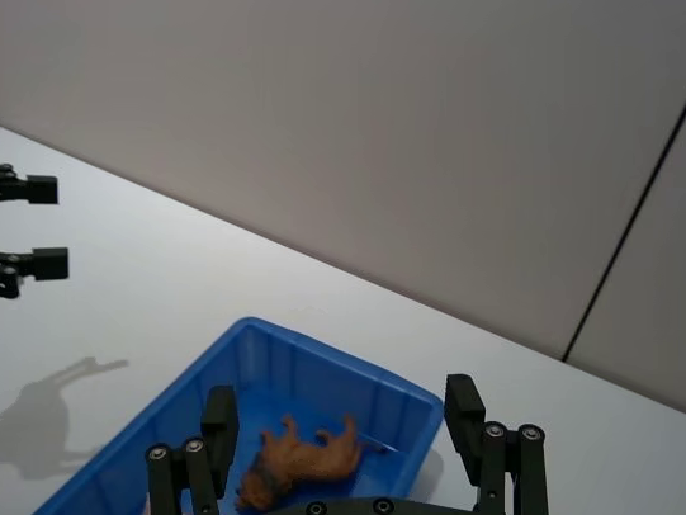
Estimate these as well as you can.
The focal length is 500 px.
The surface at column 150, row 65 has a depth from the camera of 60.5cm.
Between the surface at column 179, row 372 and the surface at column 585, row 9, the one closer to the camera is the surface at column 585, row 9.
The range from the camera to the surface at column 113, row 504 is 31.0cm.
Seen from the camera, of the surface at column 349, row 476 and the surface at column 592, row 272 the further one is the surface at column 592, row 272.
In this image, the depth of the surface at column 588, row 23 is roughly 36.3cm.
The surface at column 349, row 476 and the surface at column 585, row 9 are 37.2cm apart.
